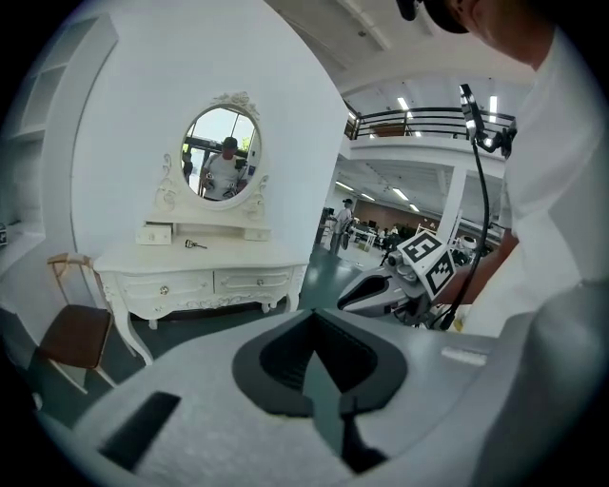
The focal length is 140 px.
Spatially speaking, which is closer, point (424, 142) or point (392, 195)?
point (424, 142)

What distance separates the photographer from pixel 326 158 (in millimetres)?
1267

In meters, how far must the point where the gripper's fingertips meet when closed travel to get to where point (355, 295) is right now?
0.14

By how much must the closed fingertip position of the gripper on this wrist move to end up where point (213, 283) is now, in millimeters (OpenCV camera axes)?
(-412, 125, 434)

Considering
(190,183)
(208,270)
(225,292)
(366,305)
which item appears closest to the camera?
(366,305)

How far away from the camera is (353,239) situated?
538.9 centimetres

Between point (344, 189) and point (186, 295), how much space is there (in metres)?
5.23

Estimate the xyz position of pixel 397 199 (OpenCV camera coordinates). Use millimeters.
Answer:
(3433, -1662, 4829)

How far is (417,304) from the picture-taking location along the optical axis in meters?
0.17

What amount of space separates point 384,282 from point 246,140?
44.06 inches

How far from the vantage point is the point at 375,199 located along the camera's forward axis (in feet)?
16.56

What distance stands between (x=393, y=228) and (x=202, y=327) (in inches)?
237.61

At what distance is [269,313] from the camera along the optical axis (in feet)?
4.62

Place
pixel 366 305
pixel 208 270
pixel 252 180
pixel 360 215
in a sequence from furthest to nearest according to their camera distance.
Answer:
pixel 360 215 → pixel 252 180 → pixel 208 270 → pixel 366 305

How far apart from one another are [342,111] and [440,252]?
5.556ft

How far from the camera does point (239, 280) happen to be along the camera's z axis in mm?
625

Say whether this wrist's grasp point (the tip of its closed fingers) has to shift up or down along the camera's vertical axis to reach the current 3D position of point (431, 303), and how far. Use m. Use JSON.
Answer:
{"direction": "down", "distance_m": 0.036}

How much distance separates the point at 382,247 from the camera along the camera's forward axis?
509.0 centimetres

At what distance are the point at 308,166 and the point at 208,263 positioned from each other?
108.3 cm

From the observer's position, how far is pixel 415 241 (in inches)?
8.29

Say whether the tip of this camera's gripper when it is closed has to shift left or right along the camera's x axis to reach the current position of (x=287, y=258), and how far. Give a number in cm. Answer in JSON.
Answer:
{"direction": "left", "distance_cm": 12.0}

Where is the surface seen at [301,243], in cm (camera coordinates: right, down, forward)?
(-6.0, 0.3, 145.1)

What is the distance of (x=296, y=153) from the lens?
1.05 metres

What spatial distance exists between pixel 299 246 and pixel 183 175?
3.685ft

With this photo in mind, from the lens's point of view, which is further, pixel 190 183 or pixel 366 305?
pixel 190 183

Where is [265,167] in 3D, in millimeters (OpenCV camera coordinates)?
(-297, -531, 925)

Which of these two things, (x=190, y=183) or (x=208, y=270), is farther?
(x=190, y=183)
